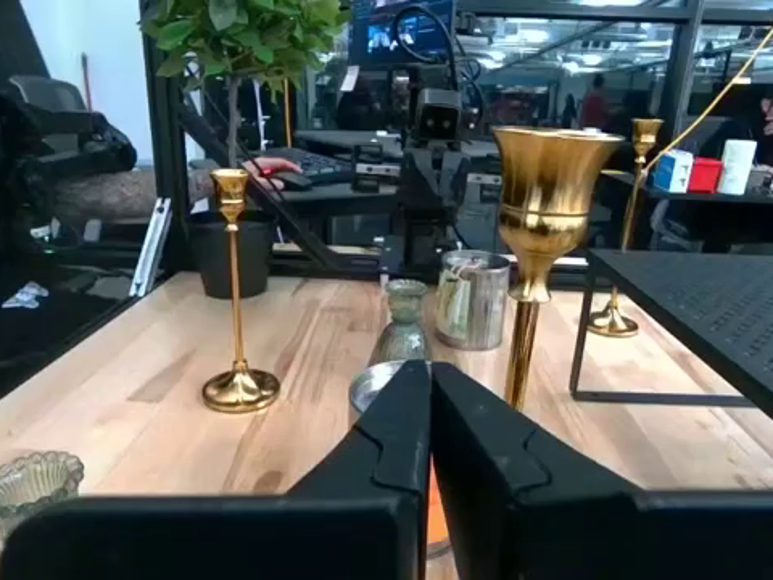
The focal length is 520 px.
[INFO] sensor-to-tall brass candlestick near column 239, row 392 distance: 451 mm
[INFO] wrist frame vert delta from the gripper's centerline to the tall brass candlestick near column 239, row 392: down: 184 mm
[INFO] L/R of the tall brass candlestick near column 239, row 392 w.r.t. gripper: left
